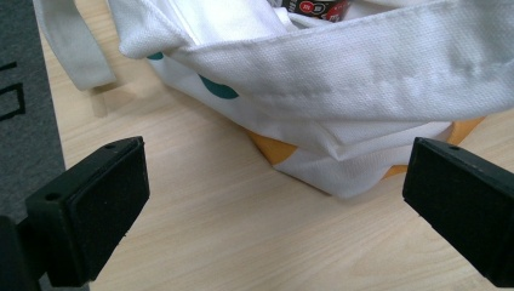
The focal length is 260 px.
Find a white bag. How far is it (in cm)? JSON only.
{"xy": [347, 87], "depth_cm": 9.9}
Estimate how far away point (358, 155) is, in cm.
13.8
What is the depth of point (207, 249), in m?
0.166
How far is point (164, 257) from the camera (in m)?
0.165
